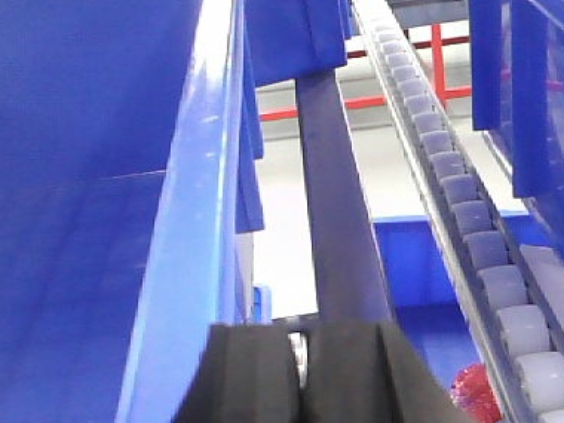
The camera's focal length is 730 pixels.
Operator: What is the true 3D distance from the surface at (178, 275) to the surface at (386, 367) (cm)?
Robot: 8.7 cm
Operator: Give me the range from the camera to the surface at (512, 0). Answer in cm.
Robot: 37.5 cm
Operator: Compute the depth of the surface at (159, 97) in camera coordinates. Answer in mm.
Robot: 540 mm
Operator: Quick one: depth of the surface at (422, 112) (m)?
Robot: 0.568 m
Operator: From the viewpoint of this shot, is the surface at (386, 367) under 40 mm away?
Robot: No
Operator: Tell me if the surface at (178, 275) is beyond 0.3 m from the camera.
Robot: No
